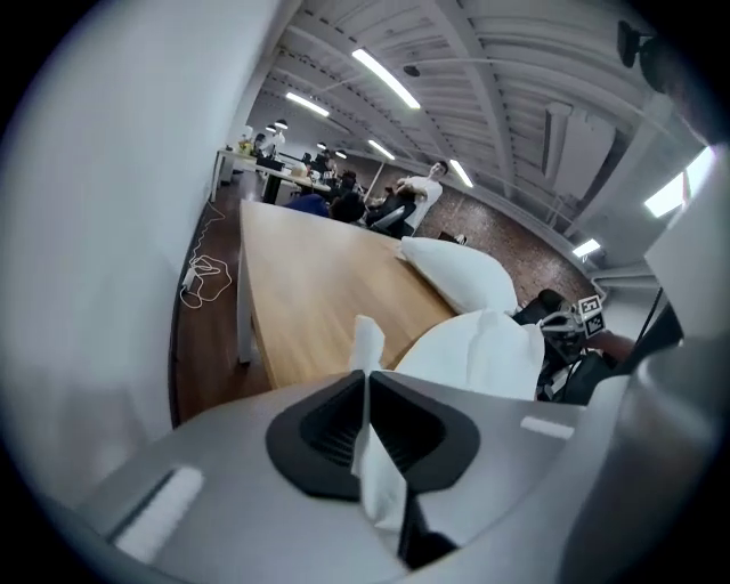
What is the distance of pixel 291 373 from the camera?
14.2cm

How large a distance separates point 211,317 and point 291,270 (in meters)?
1.032

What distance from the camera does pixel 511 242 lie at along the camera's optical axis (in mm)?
3913

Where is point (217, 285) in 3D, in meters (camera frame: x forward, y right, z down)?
(1.046, -1.077, -0.028)

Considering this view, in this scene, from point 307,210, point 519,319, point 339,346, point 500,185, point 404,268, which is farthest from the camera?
point 500,185

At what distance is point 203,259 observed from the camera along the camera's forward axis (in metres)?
1.136

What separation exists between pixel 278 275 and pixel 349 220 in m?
1.045

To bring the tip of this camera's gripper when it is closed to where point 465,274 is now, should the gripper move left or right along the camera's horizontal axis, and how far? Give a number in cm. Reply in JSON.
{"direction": "right", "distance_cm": 29.0}

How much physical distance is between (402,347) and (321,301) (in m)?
0.133

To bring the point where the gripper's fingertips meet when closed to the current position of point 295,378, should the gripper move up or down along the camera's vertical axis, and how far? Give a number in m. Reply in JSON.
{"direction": "down", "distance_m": 0.027}

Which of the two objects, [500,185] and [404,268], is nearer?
[404,268]

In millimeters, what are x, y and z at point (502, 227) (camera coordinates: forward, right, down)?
(4067, 4064, -1817)

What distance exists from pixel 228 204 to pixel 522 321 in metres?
4.114

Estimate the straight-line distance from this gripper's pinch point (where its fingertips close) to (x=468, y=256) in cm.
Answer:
53.0

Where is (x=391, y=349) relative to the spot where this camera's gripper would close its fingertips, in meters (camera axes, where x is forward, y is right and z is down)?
(0.115, 0.031, 0.029)

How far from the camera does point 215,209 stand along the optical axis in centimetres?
180.9

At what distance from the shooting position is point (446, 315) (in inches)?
15.48

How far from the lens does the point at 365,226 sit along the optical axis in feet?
6.126

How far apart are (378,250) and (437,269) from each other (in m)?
0.193

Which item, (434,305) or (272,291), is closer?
(272,291)

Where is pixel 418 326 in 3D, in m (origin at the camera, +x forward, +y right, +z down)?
(0.296, 0.098, 0.067)

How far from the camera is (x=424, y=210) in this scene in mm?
2003

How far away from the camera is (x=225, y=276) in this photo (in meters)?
1.146

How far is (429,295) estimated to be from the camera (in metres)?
0.433

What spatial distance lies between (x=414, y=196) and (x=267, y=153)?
2.429 metres

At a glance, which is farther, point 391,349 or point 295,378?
point 391,349

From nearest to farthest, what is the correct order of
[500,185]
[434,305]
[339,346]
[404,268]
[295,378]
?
[295,378]
[339,346]
[434,305]
[404,268]
[500,185]
